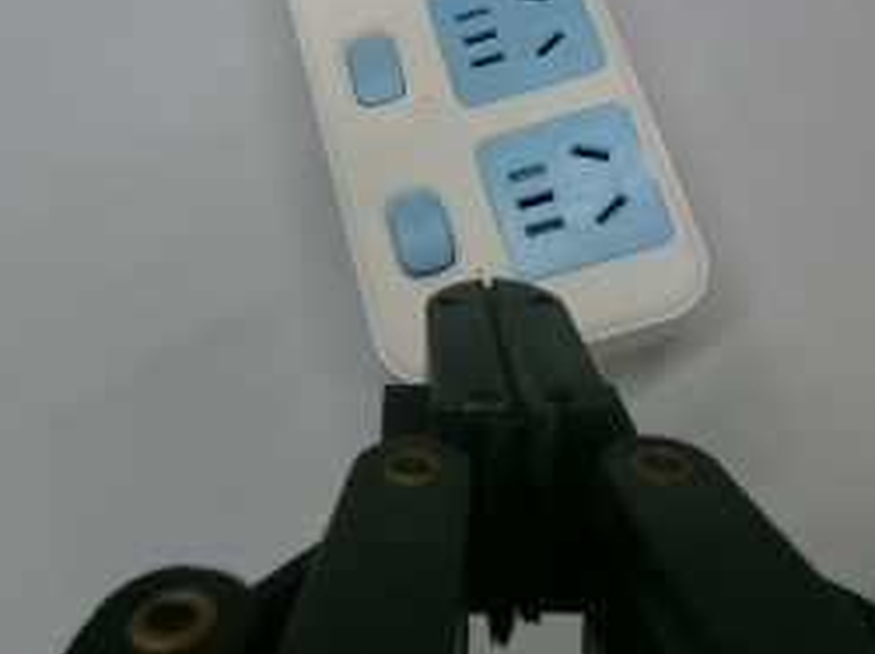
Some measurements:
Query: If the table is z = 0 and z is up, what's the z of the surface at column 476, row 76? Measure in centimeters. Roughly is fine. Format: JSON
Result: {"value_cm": 3}
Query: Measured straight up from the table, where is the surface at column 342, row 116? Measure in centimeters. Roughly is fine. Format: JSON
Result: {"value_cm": 3}
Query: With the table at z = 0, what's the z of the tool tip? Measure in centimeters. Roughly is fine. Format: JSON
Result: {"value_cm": 7}
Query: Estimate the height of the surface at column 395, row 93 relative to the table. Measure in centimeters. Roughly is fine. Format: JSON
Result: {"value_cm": 3}
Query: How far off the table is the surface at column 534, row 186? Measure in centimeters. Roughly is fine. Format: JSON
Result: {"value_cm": 3}
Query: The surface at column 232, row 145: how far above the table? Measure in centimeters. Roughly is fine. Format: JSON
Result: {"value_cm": 0}
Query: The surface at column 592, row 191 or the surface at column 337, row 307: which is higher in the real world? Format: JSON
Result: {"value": "surface at column 592, row 191"}
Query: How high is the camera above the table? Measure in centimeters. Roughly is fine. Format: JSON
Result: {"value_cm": 18}
